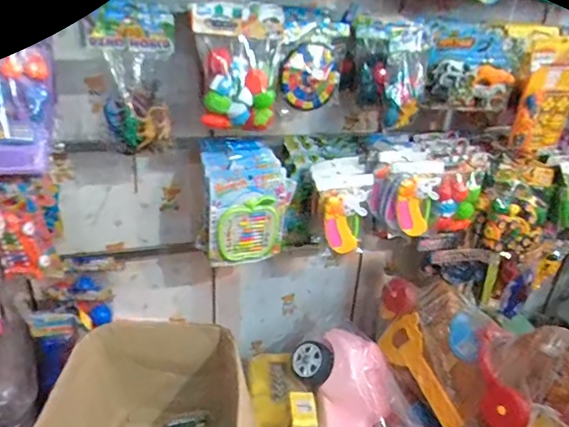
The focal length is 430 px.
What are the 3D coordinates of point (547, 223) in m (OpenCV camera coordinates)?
(0.958, 0.037, 1.550)

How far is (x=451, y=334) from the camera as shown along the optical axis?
1547 millimetres

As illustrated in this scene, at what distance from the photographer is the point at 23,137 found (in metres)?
1.020

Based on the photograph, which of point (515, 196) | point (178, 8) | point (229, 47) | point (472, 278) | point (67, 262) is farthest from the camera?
point (472, 278)

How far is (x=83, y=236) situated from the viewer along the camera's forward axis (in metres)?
1.420

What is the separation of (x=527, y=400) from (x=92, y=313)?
132.0 cm

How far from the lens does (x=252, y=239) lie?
127.3 cm

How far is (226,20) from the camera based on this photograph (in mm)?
983

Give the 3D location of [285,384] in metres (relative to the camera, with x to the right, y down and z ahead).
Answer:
(0.004, 0.611, 1.547)

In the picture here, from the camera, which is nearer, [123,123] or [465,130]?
[123,123]

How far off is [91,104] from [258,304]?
3.269 feet

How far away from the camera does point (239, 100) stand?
101.8 centimetres

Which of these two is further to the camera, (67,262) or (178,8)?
(67,262)

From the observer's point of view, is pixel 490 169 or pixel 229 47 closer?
pixel 229 47

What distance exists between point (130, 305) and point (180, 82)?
0.835m

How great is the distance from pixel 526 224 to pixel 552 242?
0.719 feet

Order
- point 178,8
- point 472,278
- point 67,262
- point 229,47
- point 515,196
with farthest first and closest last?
point 472,278 → point 515,196 → point 67,262 → point 178,8 → point 229,47

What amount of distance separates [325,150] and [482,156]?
22.32 inches

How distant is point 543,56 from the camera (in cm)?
125.5

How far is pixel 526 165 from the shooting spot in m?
1.530

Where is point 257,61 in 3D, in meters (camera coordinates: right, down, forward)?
(-0.063, -0.359, 1.018)

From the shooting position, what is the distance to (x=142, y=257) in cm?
154.1

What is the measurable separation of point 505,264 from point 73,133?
1.602 meters
